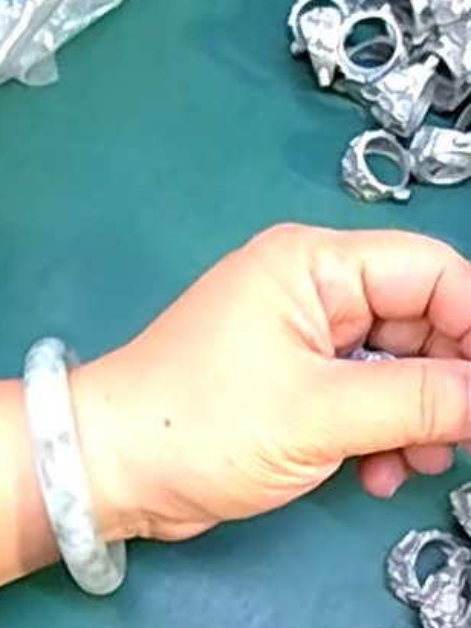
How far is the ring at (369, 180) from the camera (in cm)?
32.5
